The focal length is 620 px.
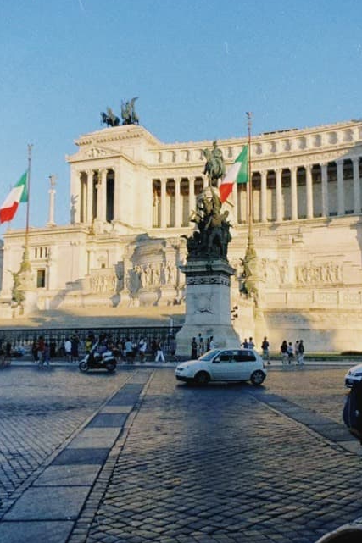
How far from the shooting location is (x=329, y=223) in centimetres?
6915

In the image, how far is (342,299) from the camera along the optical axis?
142 feet

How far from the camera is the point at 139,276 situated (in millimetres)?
62835

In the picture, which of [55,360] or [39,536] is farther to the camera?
[55,360]

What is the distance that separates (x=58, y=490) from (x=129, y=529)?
4.71 ft

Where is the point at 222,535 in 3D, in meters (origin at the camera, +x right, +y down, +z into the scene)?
(0.33, 2.10, 4.90)

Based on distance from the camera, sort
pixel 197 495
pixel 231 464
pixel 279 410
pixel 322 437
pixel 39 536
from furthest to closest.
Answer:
1. pixel 279 410
2. pixel 322 437
3. pixel 231 464
4. pixel 197 495
5. pixel 39 536

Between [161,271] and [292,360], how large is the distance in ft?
96.6

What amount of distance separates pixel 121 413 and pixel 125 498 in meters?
5.95

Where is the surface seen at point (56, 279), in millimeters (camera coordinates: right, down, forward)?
(-14589, 1003, 72482)

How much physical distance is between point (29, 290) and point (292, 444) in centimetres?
4697

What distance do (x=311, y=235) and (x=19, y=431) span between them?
200 ft

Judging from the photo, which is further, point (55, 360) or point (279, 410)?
point (55, 360)

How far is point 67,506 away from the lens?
568cm

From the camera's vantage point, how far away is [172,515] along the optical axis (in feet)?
17.8

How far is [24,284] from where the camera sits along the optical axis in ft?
176

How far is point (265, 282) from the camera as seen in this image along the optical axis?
53.9m

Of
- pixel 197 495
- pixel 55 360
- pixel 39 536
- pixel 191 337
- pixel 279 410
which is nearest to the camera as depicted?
pixel 39 536

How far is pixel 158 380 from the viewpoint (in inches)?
802

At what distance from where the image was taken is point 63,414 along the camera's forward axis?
466 inches

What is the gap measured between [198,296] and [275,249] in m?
35.7

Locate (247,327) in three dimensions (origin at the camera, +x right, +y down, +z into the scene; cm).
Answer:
(384, 326, 3607)

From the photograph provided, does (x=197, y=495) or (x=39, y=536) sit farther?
(x=197, y=495)
